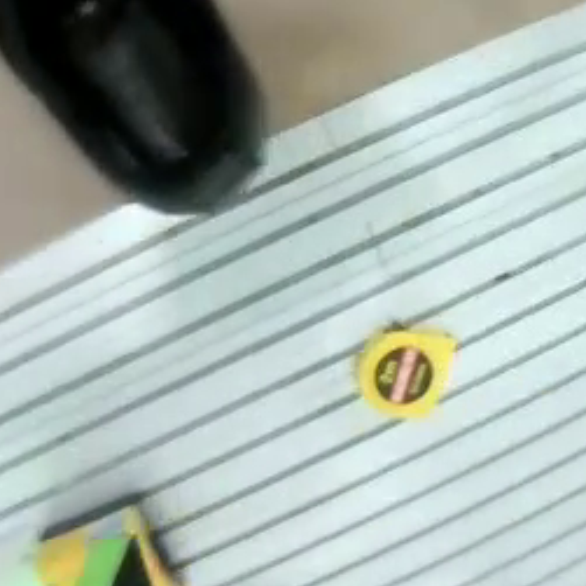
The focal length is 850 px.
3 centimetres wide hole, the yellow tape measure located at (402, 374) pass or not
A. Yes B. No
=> B
